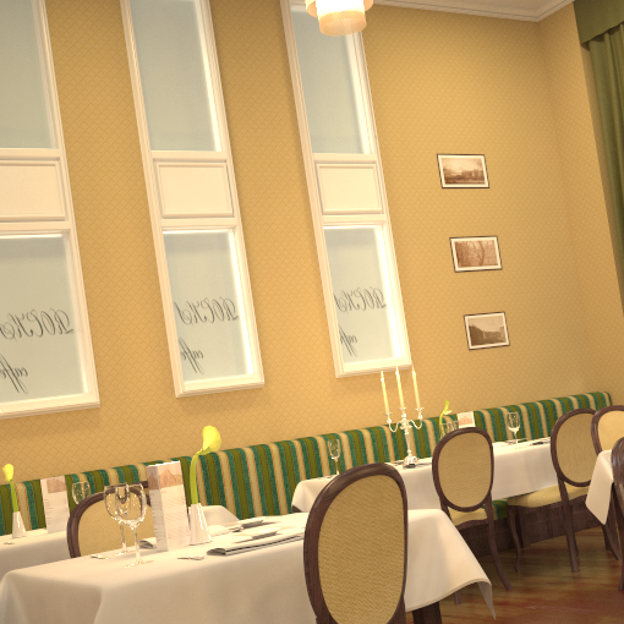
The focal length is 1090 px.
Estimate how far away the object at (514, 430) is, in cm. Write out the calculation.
Opposite edges: (512, 412), (512, 445)
Actual size ≈ 21.4 cm
Apparent size = 445 − 412 = 33 px
Distance = focal length × actual size / apparent size = 1090 × 21.4 / 33 = 706.8 cm
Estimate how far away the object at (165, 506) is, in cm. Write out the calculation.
Opposite edges: (161, 463), (174, 548)
Actual size ≈ 28.0 cm
Apparent size = √((174 − 161)² + (548 − 463)²) = 86 px
Distance = focal length × actual size / apparent size = 1090 × 28.0 / 86 = 354.9 cm
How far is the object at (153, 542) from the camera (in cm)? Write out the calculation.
Opposite edges: (139, 544), (229, 533)
Actual size ≈ 31.3 cm
Apparent size = √((229 − 139)² + (544 − 533)²) = 91 px
Distance = focal length × actual size / apparent size = 1090 × 31.3 / 91 = 374.9 cm
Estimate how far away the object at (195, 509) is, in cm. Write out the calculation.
Opposite edges: (208, 424), (196, 544)
Actual size ≈ 39.1 cm
Apparent size = √((208 − 196)² + (544 − 424)²) = 121 px
Distance = focal length × actual size / apparent size = 1090 × 39.1 / 121 = 352.2 cm
